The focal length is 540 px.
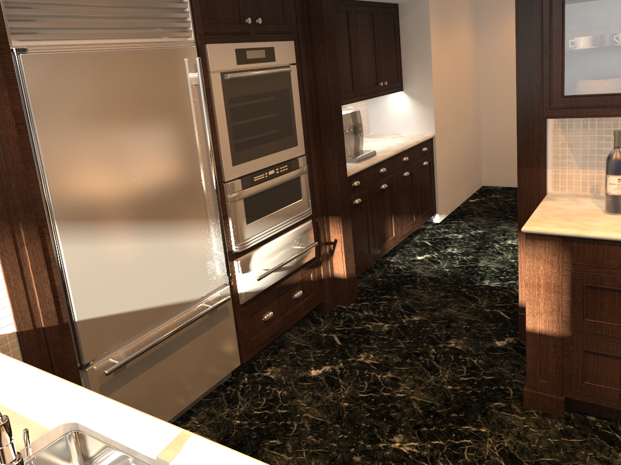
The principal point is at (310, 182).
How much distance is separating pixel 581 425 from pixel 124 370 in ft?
6.70

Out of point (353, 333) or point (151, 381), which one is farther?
point (353, 333)

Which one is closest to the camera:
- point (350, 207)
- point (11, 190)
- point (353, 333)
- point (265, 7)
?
point (11, 190)

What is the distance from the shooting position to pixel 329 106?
3.48 m

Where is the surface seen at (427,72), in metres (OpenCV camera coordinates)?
(1.11, -1.04, 5.11)

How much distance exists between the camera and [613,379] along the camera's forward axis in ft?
7.65

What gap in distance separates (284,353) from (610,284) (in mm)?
1837

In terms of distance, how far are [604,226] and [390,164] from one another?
2.28m

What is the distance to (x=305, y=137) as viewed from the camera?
3424 millimetres

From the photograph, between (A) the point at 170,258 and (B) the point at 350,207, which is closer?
(A) the point at 170,258

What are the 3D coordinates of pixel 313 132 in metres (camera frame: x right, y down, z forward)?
(0.02, -0.32, 3.48)

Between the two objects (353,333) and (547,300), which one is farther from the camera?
(353,333)

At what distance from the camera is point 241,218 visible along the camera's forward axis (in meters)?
2.89

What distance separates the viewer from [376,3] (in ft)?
15.5

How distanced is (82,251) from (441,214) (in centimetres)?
402

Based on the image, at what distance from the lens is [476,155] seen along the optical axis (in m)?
6.41

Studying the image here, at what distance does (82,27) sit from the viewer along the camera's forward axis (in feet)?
6.94

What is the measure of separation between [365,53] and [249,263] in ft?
7.90

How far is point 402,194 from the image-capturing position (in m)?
4.70

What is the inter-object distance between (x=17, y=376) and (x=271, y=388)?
63.5 inches

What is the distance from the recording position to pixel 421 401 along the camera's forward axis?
2.68 metres

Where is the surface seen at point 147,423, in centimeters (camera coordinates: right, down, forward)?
(-39, 57, 127)

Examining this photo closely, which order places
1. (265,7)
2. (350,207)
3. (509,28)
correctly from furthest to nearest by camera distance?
(509,28) > (350,207) > (265,7)
